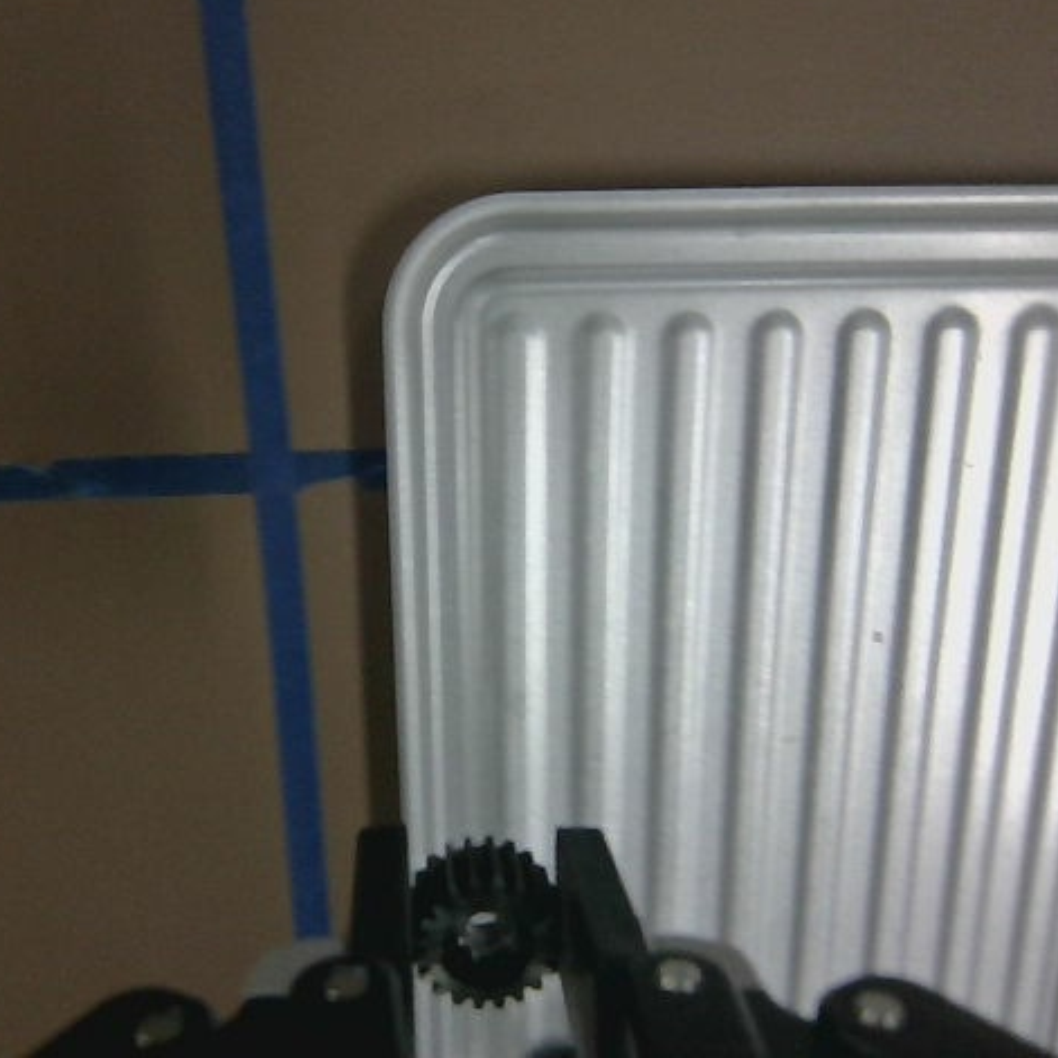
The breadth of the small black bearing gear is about 1.7 centimetres.
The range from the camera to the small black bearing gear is 14.5 centimetres.
